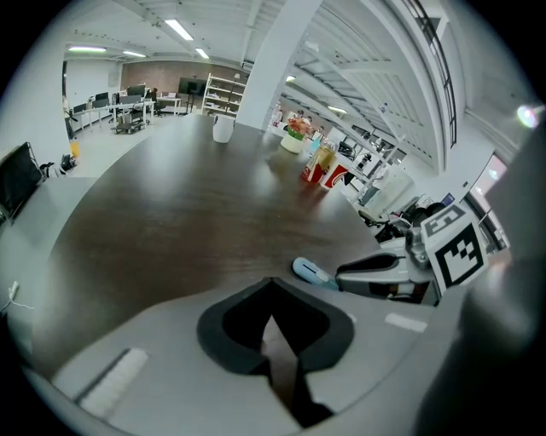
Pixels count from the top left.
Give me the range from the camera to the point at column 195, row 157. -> About 29.7 centimeters.
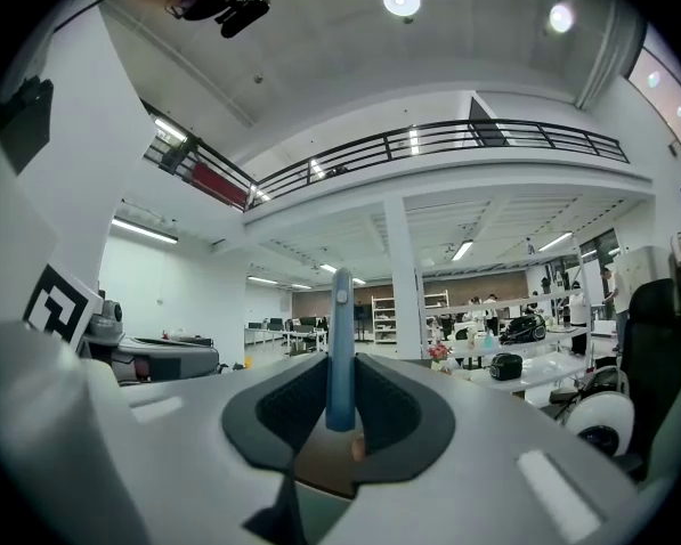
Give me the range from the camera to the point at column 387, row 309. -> About 520.5 centimeters.
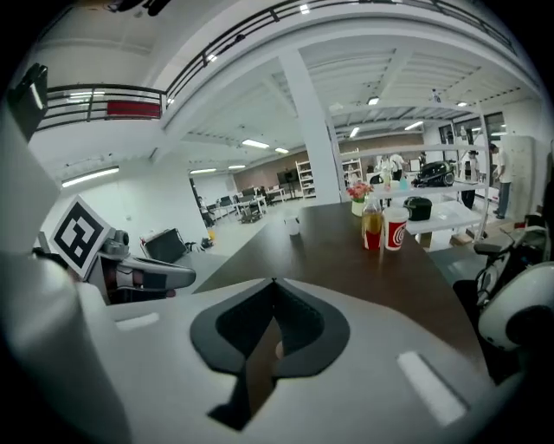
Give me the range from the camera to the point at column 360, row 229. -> About 53.8 centimeters.
